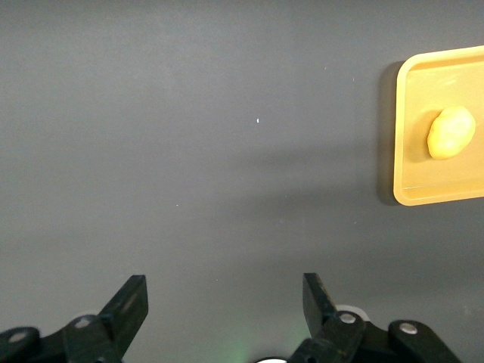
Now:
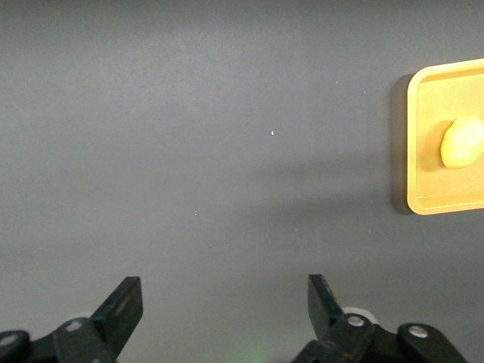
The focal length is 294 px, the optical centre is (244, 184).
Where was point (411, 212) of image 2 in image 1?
[397, 203]
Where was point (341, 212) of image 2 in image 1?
[327, 202]
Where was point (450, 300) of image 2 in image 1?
[431, 289]
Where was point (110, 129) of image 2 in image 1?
[82, 114]
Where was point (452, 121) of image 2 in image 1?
[440, 111]
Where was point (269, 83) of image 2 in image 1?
[255, 67]
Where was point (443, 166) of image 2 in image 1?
[430, 157]
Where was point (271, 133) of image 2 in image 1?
[257, 121]
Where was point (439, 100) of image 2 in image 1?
[428, 89]
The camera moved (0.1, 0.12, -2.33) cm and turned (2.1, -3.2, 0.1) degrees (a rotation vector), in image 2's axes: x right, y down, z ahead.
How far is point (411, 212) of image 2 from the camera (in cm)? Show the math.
In image 1: (397, 203)
Lens distortion: small
Without the rotation = (397, 203) rotated by (-2.1, 3.2, -0.1) degrees = (419, 214)
Shift in x = 419 - 411 = 8 px, too small to triangulate
Depth by eye ≈ 57.5 cm
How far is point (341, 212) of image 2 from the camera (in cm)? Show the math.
In image 1: (327, 202)
Lens distortion: small
Without the rotation = (327, 202) rotated by (-2.1, 3.2, -0.1) degrees = (345, 213)
Shift in x = 345 - 341 = 4 px, too small to triangulate
Depth by eye ≈ 57.9 cm
